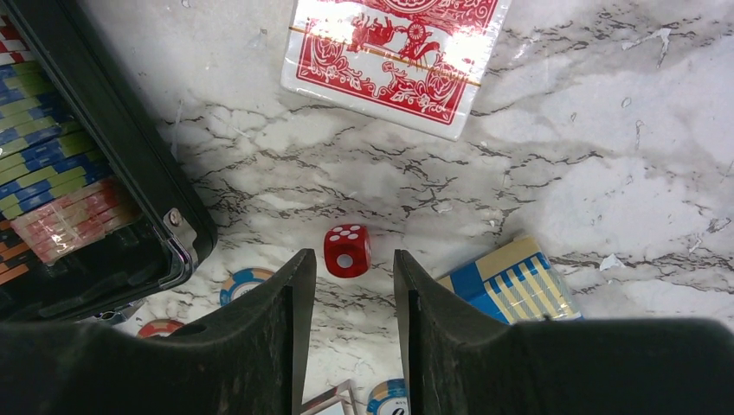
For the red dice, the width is 1.8 cm.
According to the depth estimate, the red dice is 15.5 cm from the camera.
